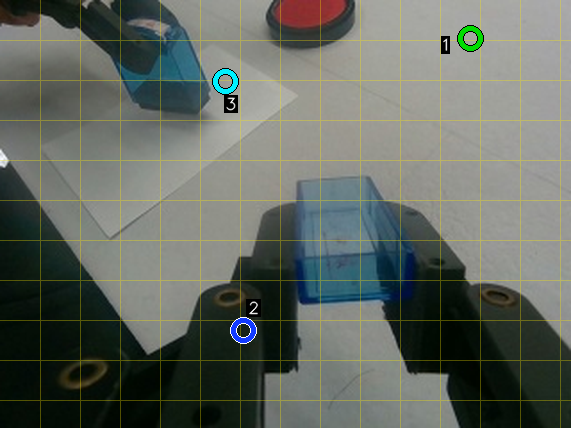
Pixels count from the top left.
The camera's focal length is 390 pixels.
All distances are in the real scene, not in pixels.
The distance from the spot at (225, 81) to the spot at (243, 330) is 25.3 cm.
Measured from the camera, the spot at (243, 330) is 6.3 cm away.
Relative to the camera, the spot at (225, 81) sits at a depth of 28.6 cm.
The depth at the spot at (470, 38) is 26.2 cm.
